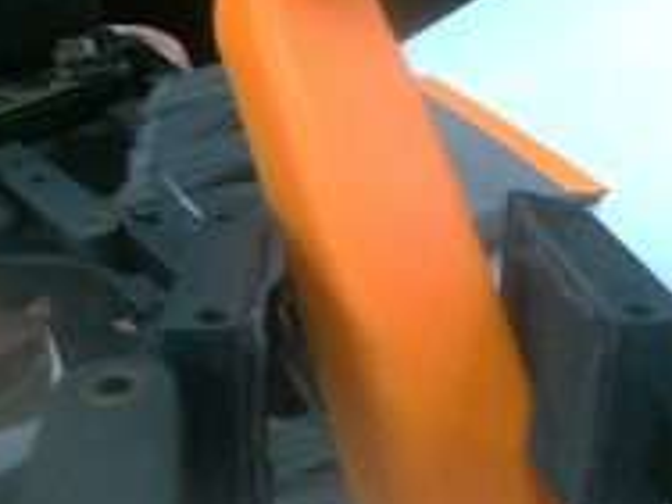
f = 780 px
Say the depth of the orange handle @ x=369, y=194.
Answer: 0.086 meters
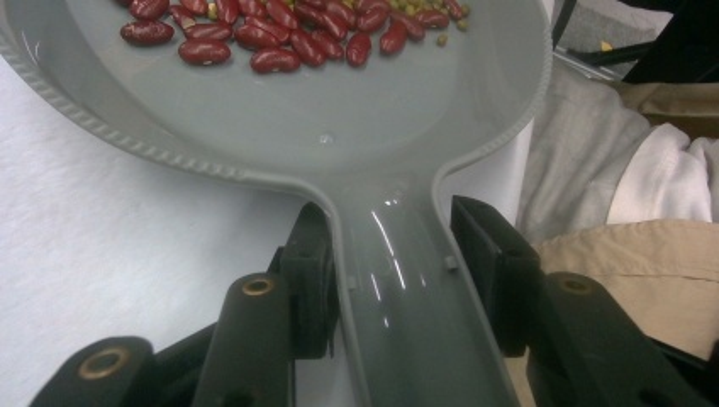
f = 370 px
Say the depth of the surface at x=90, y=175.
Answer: 0.108 meters
